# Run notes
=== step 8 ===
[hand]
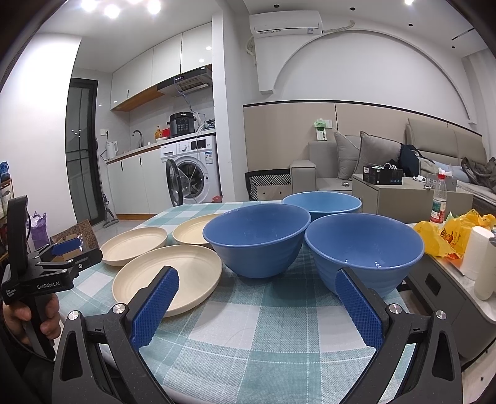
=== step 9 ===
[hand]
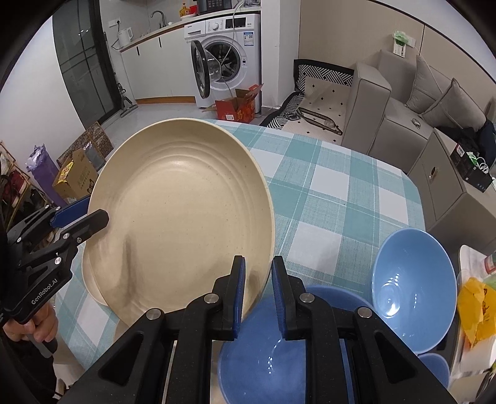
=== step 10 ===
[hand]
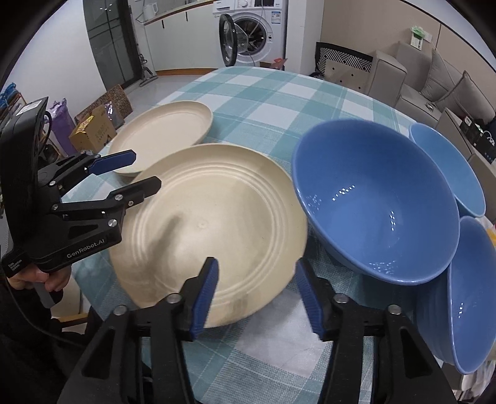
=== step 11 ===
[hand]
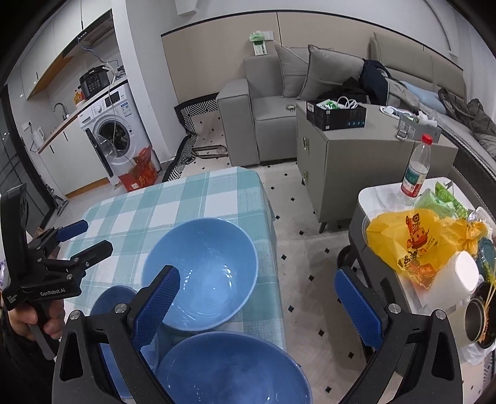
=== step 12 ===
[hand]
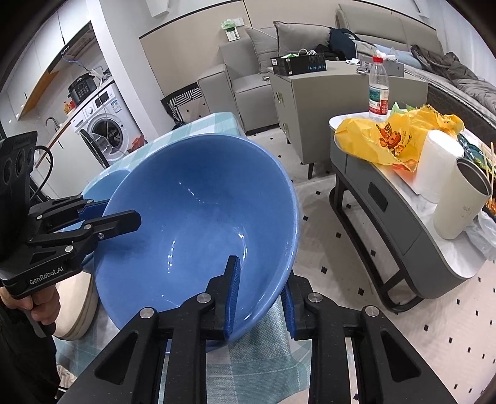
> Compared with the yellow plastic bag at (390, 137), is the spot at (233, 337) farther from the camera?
no
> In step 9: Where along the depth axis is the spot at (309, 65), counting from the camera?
1253 millimetres
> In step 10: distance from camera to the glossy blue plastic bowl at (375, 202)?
190 millimetres
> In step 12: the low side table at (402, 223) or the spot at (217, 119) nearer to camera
the low side table at (402, 223)
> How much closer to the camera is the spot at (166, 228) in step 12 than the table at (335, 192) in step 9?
164 millimetres
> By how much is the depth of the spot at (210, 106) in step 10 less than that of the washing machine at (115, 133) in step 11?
769 millimetres
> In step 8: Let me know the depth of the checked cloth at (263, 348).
168 millimetres
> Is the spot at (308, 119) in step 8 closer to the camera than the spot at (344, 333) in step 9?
no
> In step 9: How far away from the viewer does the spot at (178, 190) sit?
163 millimetres
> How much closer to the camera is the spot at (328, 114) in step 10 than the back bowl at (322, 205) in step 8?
125 millimetres
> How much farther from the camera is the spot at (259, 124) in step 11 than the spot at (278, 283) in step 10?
874 millimetres
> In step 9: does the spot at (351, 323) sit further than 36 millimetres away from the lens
yes
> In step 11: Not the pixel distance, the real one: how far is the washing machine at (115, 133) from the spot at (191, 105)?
771 millimetres
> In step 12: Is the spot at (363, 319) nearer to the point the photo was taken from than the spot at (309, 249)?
yes
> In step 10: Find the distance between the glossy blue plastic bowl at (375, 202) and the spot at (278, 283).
146 millimetres
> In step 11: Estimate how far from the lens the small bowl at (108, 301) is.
209 millimetres
